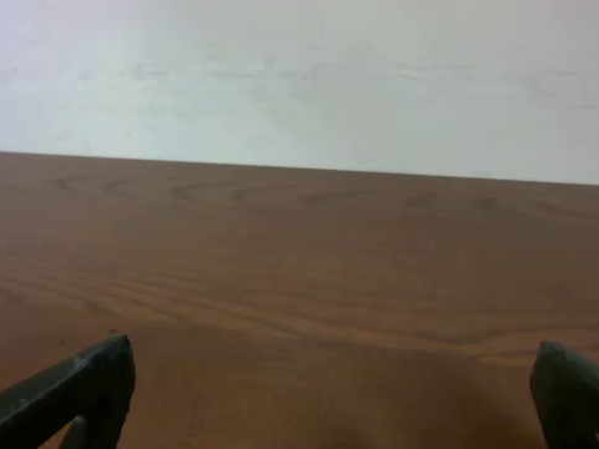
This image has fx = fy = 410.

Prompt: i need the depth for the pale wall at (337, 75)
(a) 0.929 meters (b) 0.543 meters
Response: (b)

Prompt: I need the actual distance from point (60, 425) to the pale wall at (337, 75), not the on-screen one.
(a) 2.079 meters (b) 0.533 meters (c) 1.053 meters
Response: (b)

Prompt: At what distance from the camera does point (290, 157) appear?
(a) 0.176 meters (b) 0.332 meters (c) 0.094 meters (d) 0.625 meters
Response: (d)

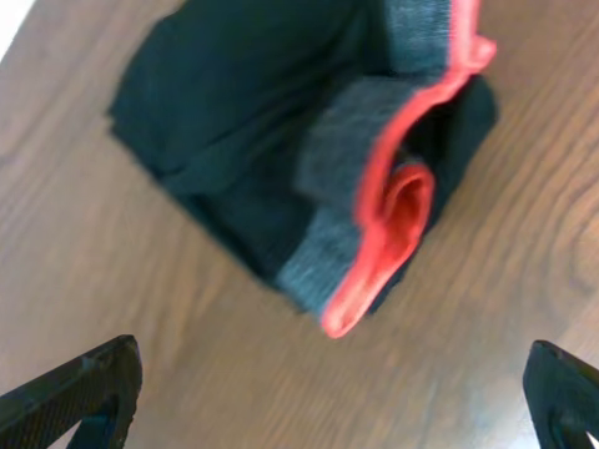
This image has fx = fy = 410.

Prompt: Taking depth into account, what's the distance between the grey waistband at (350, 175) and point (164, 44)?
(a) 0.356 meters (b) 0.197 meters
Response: (b)

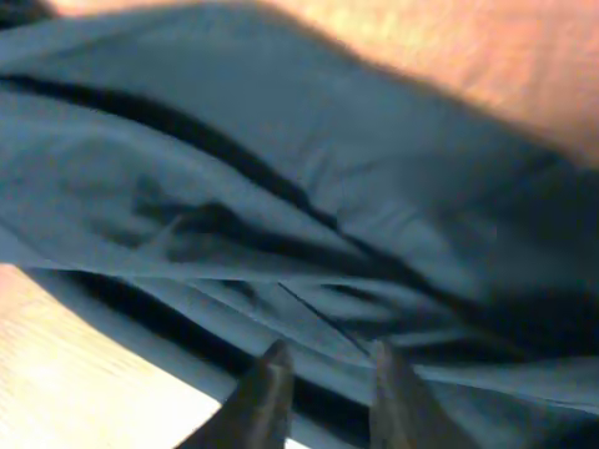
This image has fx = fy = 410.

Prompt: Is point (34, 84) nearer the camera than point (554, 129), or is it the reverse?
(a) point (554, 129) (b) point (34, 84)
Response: (a)

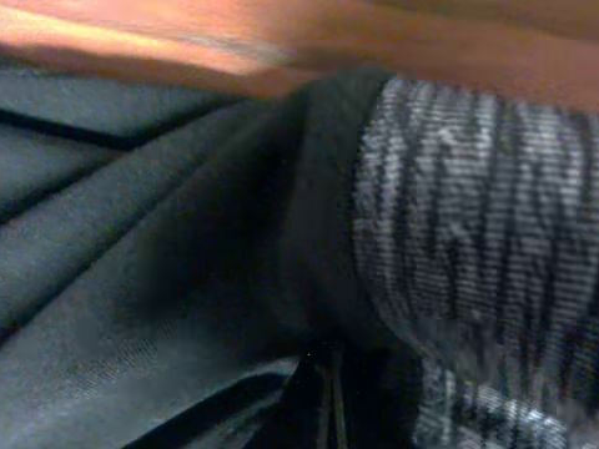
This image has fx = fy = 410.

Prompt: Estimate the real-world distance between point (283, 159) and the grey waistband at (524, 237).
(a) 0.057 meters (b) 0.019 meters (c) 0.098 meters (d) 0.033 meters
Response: (a)

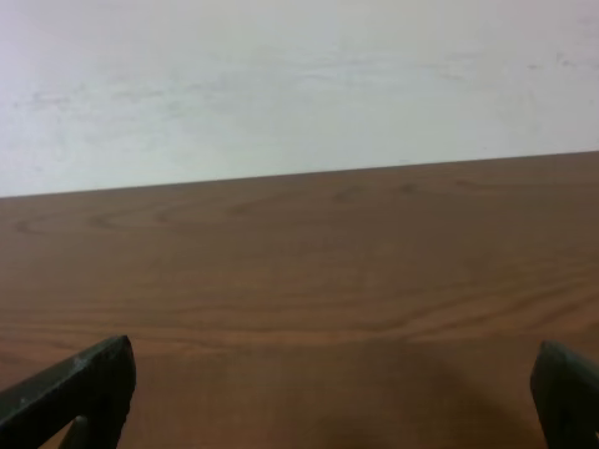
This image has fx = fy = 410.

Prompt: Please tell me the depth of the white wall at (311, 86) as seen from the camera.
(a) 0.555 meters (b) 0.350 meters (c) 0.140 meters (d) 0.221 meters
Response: (a)

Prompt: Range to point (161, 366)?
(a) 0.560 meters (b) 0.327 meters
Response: (b)

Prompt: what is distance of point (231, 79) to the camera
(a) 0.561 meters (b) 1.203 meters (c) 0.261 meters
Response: (a)

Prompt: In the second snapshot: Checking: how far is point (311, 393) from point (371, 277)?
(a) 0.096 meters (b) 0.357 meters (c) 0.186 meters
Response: (a)

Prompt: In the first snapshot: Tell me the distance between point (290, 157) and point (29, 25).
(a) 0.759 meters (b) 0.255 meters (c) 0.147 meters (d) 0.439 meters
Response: (d)

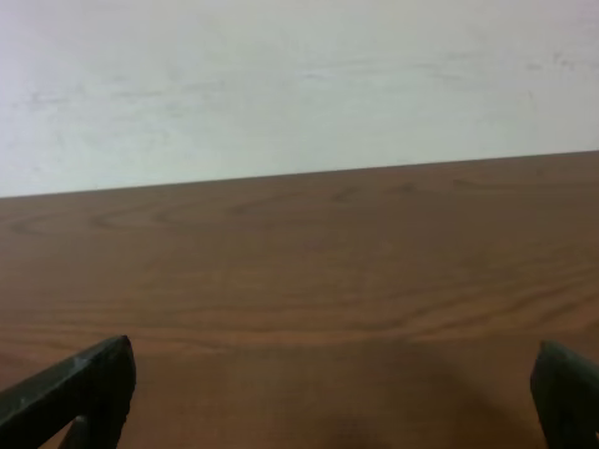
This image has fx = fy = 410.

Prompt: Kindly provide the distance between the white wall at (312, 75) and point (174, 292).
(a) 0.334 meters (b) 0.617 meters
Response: (a)

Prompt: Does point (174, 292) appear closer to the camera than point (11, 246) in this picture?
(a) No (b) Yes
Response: (b)

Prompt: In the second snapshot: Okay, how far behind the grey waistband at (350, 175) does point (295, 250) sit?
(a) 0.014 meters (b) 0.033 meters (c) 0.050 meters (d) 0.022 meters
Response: (c)

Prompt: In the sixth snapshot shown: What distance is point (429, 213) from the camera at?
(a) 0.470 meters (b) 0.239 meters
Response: (a)

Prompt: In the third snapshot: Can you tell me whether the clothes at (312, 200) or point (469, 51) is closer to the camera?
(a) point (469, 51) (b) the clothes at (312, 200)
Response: (a)

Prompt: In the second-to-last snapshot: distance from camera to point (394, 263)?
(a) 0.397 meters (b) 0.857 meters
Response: (a)

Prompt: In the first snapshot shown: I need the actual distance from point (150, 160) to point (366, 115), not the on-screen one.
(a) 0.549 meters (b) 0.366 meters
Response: (b)

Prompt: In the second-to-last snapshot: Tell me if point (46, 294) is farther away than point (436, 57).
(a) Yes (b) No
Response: (b)

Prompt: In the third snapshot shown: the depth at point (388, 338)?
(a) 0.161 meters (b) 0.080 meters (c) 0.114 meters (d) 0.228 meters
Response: (a)

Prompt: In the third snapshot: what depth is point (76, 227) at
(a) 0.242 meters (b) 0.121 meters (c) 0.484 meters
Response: (a)

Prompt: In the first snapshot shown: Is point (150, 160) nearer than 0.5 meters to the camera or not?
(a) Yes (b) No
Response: (b)

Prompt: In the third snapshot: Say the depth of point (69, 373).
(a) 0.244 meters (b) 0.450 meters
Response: (a)

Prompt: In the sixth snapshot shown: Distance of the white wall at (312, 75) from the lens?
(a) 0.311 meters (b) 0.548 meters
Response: (b)

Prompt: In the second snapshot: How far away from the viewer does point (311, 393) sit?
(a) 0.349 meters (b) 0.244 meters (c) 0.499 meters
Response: (b)

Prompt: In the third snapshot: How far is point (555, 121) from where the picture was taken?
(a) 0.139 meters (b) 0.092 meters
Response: (a)

